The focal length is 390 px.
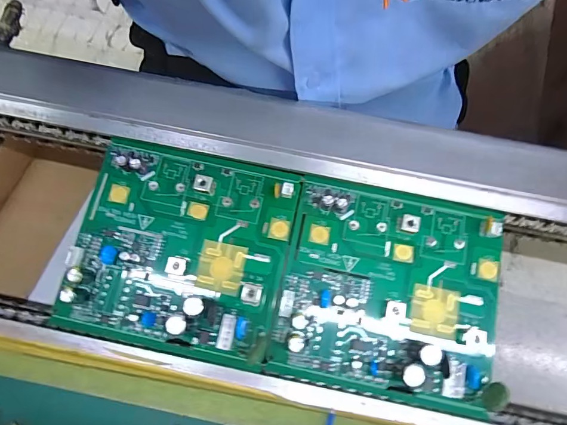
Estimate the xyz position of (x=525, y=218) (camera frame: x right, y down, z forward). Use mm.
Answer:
(158, 4, 255)

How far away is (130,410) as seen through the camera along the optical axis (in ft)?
0.70

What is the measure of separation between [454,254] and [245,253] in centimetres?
13.1

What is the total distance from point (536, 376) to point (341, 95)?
284 millimetres

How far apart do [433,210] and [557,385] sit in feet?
0.68

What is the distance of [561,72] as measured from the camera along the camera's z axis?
49.2 centimetres

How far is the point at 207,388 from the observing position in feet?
0.72

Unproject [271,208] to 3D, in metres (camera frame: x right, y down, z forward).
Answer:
(-0.008, -0.003, 0.253)

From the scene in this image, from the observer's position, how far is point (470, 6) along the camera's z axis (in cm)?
20.9

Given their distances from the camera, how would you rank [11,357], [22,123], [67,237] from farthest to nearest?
1. [67,237]
2. [22,123]
3. [11,357]

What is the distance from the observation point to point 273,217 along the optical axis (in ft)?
0.82

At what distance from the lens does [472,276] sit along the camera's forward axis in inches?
9.60

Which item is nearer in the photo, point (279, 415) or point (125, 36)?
point (279, 415)

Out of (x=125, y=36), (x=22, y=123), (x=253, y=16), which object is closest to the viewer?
(x=253, y=16)

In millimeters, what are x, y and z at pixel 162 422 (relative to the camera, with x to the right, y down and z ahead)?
(-65, 113, 210)

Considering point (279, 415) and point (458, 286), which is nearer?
point (279, 415)

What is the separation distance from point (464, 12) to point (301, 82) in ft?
0.32

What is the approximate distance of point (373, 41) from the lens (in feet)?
0.78

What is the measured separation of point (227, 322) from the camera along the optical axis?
23.3 cm

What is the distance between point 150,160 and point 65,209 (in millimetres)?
180

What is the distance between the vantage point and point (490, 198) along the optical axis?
0.828ft

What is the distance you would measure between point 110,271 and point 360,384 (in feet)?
0.54

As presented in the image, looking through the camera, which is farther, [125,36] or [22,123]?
[125,36]
